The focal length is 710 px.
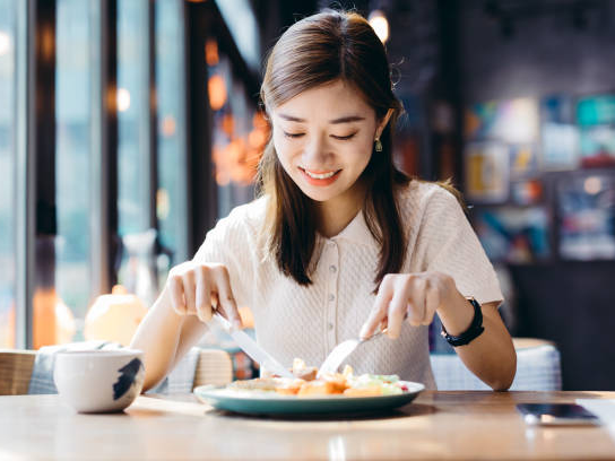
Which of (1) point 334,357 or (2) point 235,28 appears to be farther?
(2) point 235,28

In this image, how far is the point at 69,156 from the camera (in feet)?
7.69

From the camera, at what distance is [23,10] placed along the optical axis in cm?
202

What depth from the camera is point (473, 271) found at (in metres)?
1.36

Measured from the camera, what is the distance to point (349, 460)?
2.07 feet

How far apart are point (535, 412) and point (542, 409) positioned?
28 millimetres

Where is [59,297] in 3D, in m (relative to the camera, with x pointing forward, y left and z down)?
(2.22, 0.78, 0.21)

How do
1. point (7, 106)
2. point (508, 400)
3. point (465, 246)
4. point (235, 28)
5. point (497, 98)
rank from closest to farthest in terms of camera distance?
1. point (508, 400)
2. point (465, 246)
3. point (7, 106)
4. point (235, 28)
5. point (497, 98)

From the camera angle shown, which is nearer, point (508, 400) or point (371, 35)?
point (508, 400)

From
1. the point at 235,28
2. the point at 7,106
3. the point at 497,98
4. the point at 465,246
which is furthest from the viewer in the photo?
the point at 497,98

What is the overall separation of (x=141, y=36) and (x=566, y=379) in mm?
4343

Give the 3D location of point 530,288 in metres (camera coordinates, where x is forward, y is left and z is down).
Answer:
(5.90, -1.85, 0.48)

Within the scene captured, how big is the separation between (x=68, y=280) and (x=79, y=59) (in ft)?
2.59

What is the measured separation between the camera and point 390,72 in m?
1.45

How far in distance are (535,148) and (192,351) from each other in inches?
193

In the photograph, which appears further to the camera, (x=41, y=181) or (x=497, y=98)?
(x=497, y=98)

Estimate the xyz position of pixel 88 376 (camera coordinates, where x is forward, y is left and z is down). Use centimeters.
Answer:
(93, 29, 19)

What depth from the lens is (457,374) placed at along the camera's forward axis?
163 centimetres

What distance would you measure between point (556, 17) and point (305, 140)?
5448mm

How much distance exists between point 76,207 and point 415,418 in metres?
1.85

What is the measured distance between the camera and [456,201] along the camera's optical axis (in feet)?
4.97

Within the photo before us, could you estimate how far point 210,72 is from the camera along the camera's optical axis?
13.9 feet

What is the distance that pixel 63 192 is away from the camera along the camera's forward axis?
7.58ft
